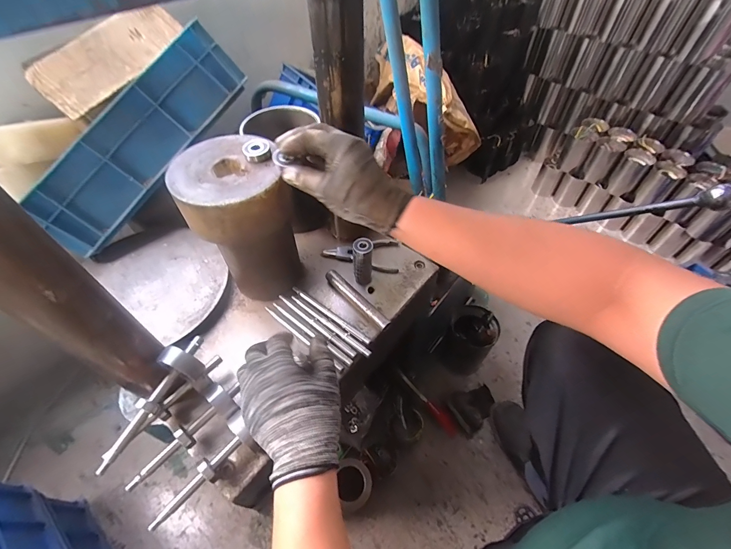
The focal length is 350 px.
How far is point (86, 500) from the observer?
0.773 meters

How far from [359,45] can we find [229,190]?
9.35 inches

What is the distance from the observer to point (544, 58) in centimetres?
138.0

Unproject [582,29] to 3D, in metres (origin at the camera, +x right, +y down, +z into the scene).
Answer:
(0.790, -0.893, 1.265)

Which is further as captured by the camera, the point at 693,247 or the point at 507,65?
the point at 507,65

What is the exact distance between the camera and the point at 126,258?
61.2cm

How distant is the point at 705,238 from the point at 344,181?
4.186 ft

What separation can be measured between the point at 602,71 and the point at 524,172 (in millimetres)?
424

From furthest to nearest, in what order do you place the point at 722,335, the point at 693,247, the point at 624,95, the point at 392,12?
the point at 624,95
the point at 693,247
the point at 392,12
the point at 722,335

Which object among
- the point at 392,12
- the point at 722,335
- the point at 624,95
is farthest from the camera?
the point at 624,95

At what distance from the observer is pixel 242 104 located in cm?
105.5

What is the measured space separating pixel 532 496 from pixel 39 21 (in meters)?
1.018

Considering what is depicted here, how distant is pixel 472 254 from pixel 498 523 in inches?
26.99

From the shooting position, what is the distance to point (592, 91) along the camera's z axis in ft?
4.254

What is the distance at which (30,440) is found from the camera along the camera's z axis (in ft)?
2.740

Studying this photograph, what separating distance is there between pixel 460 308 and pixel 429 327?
0.125m

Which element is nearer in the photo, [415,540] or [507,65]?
[415,540]

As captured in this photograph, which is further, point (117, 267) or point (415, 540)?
point (415, 540)

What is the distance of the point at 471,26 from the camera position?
4.316 feet

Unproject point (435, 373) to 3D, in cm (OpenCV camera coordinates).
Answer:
(19.2, 27.0, 95.1)

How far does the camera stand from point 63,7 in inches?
6.99

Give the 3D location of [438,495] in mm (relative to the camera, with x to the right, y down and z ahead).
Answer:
(163, 496, 778)

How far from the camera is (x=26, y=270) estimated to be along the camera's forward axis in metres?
0.273
